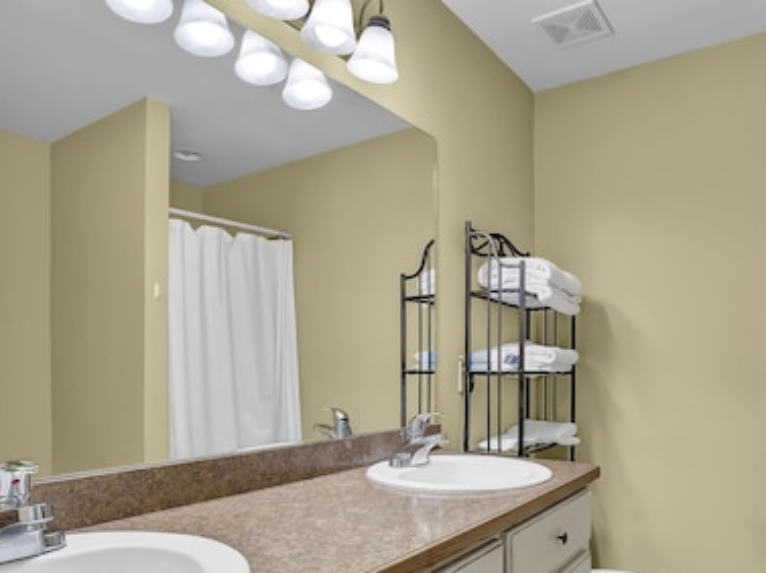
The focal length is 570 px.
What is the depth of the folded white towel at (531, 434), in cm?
216.8
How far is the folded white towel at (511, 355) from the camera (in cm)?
204.3
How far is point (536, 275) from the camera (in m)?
2.006
